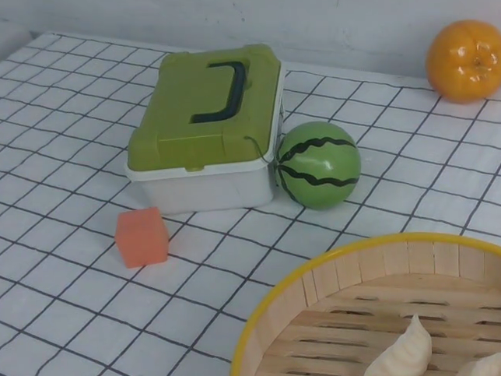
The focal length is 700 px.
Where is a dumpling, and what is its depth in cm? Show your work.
Position in the image: (400, 365)
Endpoints: (389, 347), (420, 375)
Apparent size = √((420 - 389)² + (375 - 347)²) = 42 px
True size ≈ 2.7 cm
Distance from the camera = focal length × true size / apparent size = 700 × 2.7 / 42 = 45.0 cm
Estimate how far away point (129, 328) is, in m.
0.564
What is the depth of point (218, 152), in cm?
60.4
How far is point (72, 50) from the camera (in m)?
1.007
